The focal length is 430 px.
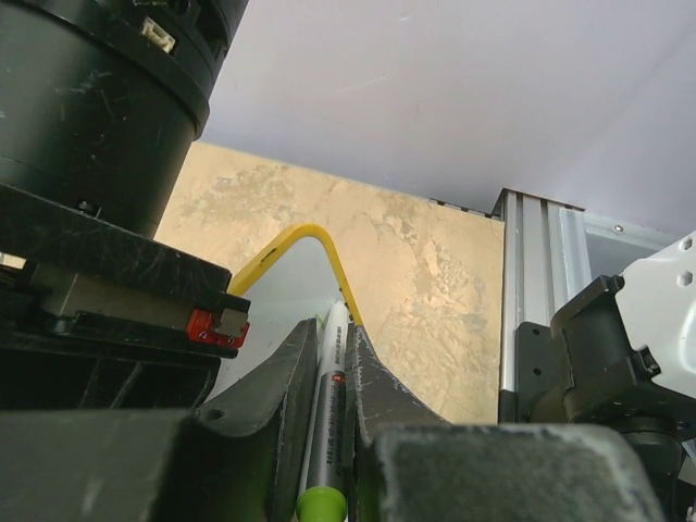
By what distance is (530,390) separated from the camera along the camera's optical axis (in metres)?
0.338

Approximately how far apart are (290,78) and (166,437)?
1.629ft

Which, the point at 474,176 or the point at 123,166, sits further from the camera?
the point at 474,176

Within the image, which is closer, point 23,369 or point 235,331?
point 23,369

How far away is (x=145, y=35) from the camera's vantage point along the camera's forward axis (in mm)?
85

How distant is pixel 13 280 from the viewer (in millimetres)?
79

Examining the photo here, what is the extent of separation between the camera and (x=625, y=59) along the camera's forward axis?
0.383 metres

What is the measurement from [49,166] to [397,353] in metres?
0.309

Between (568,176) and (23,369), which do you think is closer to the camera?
(23,369)

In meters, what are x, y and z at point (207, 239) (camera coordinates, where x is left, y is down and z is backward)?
(0.144, -0.024, -0.413)

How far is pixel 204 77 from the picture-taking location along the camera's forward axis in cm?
10.5

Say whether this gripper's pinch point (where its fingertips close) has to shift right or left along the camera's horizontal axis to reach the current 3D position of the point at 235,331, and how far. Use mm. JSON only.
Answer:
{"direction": "left", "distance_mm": 22}

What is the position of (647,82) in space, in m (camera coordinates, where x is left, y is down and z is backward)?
(-0.274, -0.171, -0.392)

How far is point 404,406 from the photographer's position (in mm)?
80

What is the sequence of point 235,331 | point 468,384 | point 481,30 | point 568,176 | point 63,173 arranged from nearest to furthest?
point 63,173, point 235,331, point 468,384, point 481,30, point 568,176

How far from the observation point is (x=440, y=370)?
353mm

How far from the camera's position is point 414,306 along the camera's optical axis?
0.392 meters

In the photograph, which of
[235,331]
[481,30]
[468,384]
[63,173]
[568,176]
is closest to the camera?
[63,173]

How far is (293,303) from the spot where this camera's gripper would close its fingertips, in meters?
0.035

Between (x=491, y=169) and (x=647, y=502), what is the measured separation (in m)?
0.502

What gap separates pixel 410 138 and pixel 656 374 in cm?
36.7

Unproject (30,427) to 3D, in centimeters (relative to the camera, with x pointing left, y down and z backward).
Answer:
(2.5, 1.3, -3.3)

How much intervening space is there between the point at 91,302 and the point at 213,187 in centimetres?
40.7

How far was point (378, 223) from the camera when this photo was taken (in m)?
0.457

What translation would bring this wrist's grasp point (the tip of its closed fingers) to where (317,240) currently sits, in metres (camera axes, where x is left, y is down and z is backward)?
(0.008, -0.035, -0.038)

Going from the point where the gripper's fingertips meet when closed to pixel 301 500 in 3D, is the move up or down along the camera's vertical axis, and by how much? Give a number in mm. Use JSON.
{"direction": "down", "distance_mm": 22}

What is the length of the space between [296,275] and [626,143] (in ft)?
1.386
